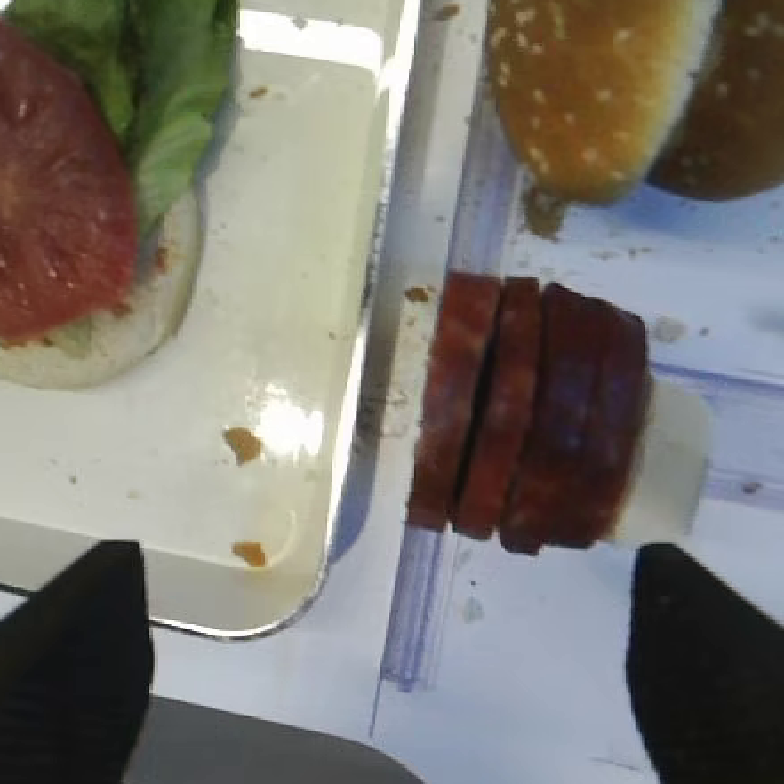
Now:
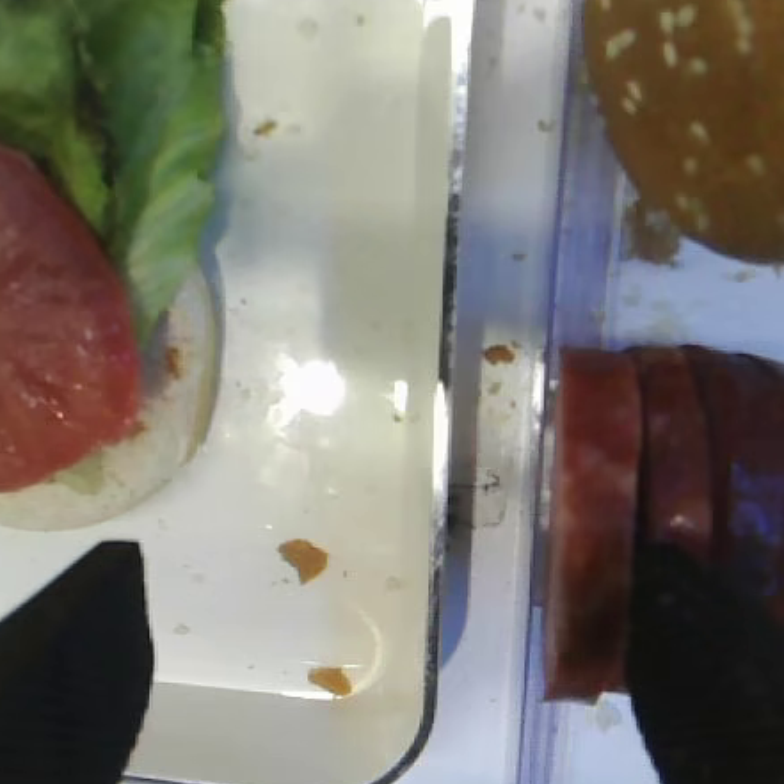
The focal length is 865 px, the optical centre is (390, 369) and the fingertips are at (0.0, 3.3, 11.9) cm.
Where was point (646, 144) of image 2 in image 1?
[511, 110]
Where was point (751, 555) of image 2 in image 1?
[562, 416]
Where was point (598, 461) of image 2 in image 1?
[459, 329]
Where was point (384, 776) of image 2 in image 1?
[282, 622]
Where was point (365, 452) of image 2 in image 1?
[303, 361]
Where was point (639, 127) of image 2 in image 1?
[507, 97]
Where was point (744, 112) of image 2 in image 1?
[561, 81]
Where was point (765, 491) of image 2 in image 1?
[577, 372]
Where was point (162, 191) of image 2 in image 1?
[174, 120]
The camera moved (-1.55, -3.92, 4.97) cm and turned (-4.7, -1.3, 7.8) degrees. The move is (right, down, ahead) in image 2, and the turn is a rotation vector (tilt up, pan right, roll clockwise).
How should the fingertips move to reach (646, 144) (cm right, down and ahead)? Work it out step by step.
Match in image 1: (511, 110)
Lens distortion: small
Corrected for the turn = (511, 110) rotated by (4.7, 1.3, -7.8) degrees = (492, 14)
Shift in x = 492 - 646 = -154 px
Pixels from centre = 492 - 390 = 102 px
Depth = (focal length * move right - pixels from centre * move ahead) / shift = (865 * (-1.55) - 102 * 4.97) / (-154) = (-1340.75 - 506.94) / (-154) = -1847.69 / (-154) = 12.0 cm
Right of the camera = (x - centre x) * depth / focal length = (646 - 390) * 12.0 / 865 = 3.6 cm
Down from the camera = (y - centre y) * depth / focal length = (144 - 369) * 12.0 / 865 = -3.1 cm
From the fingertips = (right, down, depth) - fingertips = (3.6, -3.1, 12.0) - (0.0, 3.3, 11.9) = (3.6, -6.4, 0.1) cm
If I closed now, would that point be between the fingertips? no
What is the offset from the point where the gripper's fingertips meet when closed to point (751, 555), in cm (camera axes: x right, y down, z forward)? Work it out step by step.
Match in image 1: (562, 416)
Lens distortion: small
Corrected for the turn = (562, 416) rotated by (4.7, 1.3, -7.8) degrees = (582, 320)
Shift in y = 320 - 555 = -235 px
Pixels from centre = 320 - 369 = -49 px
Depth = (focal length * move down - pixels from centre * move ahead) / shift = (865 * (-3.92) - (-49) * 4.97) / (-235) = (-3390.8 - (-243.53)) / (-235) = -3147.27 / (-235) = 13.4 cm
Right of the camera = (x - centre x) * depth / focal length = (751 - 390) * 13.4 / 865 = 5.6 cm
Down from the camera = (y - centre y) * depth / focal length = (555 - 369) * 13.4 / 865 = 2.9 cm
From the fingertips = (right, down, depth) - fingertips = (5.6, 2.9, 13.4) - (0.0, 3.3, 11.9) = (5.6, -0.4, 1.5) cm
If I closed now, would that point be between the fingertips? no
